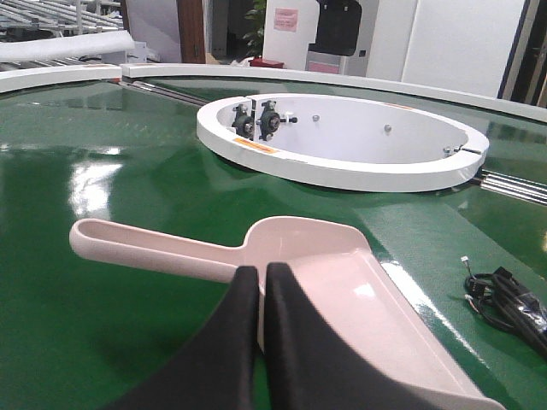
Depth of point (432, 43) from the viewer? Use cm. Looks like 343.8 cm.
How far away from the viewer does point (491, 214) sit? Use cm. Its depth is about 60.8 cm.
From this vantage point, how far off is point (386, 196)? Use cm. Maybe 63.3 cm.
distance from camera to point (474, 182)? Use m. About 0.738 m.
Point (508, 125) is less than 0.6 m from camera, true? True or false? false
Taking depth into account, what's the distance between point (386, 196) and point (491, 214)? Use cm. Looks like 14.6 cm.
